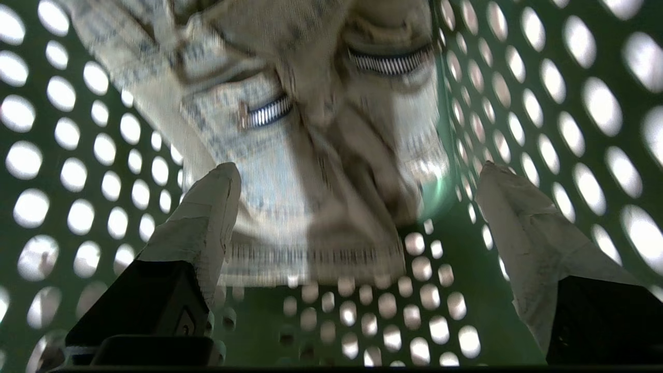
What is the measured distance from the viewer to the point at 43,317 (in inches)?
6.04

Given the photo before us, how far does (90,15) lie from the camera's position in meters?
0.184

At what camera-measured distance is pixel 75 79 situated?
0.603 feet

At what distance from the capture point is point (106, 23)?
0.187 m
